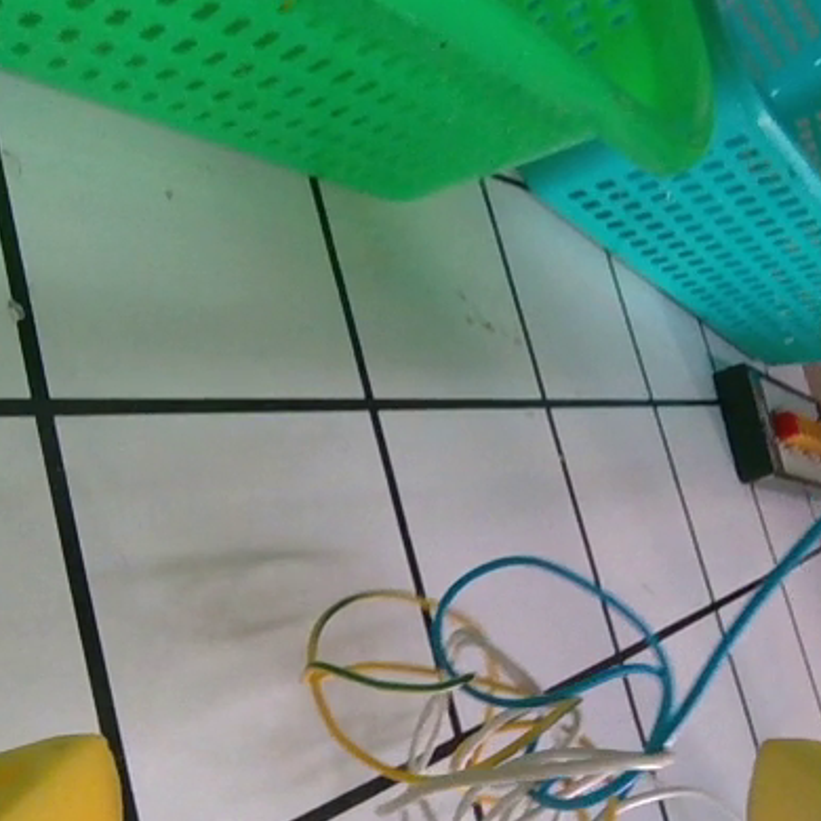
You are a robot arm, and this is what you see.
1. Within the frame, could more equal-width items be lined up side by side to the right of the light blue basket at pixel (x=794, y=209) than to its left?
no
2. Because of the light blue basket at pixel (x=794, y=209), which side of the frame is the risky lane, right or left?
right
